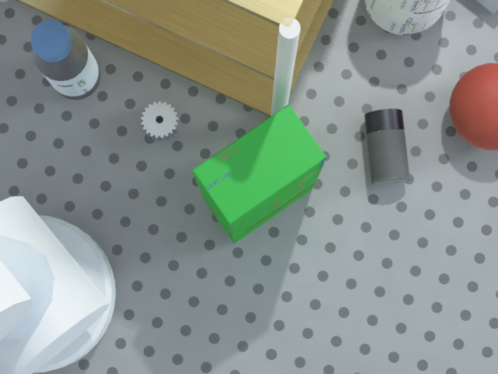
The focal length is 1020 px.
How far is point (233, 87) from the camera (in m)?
0.904
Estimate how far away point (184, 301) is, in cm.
88.6
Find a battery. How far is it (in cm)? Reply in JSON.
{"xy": [387, 146], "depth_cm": 87.0}
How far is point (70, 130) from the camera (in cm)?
90.6
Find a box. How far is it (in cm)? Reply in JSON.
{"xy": [260, 174], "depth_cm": 71.7}
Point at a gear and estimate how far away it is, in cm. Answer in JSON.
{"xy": [156, 115], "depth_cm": 88.9}
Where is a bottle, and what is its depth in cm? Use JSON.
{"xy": [64, 60], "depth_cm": 80.9}
